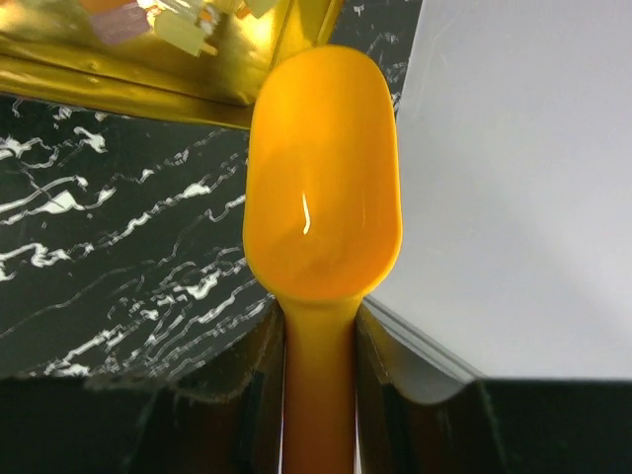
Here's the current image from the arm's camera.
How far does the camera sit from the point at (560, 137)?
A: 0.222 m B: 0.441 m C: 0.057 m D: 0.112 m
B
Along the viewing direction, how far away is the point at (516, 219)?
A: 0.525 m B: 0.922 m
A
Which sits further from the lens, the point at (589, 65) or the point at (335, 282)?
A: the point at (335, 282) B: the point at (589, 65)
B
